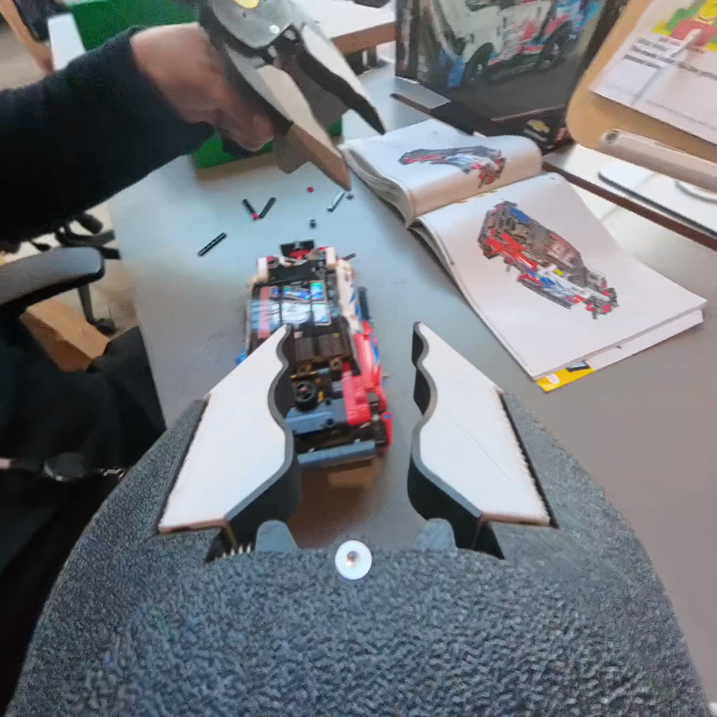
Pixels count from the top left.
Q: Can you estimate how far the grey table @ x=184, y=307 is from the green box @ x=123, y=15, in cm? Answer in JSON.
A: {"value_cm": 59.0}
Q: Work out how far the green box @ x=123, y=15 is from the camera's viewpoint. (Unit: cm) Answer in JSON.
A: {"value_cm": 53.6}
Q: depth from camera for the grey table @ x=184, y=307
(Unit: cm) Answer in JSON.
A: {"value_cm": 36.7}
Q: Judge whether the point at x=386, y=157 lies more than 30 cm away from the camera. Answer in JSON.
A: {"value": true}
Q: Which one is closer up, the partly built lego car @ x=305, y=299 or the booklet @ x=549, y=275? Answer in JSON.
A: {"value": "partly built lego car"}
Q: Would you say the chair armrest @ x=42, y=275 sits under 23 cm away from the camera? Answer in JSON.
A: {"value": false}
